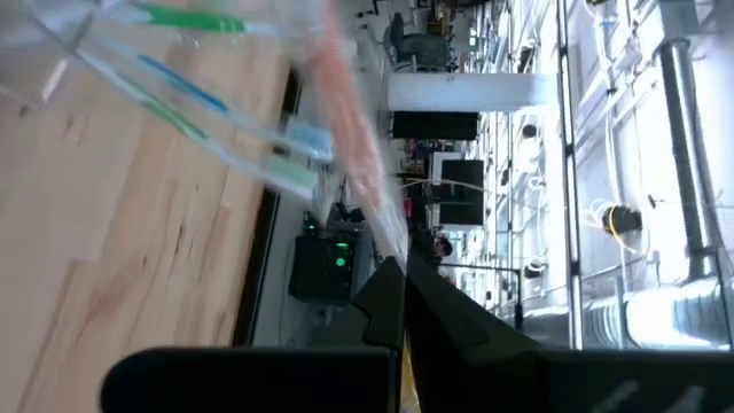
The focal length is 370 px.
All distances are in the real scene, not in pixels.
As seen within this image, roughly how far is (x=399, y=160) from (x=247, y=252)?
4.514 metres

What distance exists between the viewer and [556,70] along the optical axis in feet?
14.250

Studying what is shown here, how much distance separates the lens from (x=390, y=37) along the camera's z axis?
4.404 m

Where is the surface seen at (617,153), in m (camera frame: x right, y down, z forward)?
(2.386, -0.520, 3.526)

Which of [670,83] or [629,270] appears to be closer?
[670,83]

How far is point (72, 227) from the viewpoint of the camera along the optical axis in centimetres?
24.8

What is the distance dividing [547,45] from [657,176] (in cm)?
217.1

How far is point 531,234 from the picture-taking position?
13.660 ft

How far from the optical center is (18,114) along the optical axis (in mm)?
212

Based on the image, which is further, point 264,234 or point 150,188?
point 264,234

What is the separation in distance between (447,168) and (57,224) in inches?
130.35

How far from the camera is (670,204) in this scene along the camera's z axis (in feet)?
9.490

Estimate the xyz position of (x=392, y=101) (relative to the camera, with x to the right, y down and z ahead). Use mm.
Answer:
(321, -1344, 4718)

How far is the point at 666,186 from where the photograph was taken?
294.4 centimetres

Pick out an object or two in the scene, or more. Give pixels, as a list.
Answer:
- thin orange toothbrush (350, 138)

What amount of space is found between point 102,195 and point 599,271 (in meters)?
4.102

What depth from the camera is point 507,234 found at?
166.64 inches
